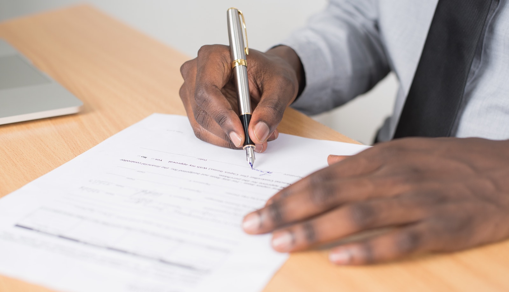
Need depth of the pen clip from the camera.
~50.9 cm
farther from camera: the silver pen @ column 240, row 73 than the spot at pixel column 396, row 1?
no
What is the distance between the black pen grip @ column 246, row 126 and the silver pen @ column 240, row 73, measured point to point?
~5.1 cm
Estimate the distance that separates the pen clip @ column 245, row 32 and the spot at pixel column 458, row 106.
~21.3 cm
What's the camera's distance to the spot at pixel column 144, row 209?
~37.8 cm
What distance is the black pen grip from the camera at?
~44.1 cm
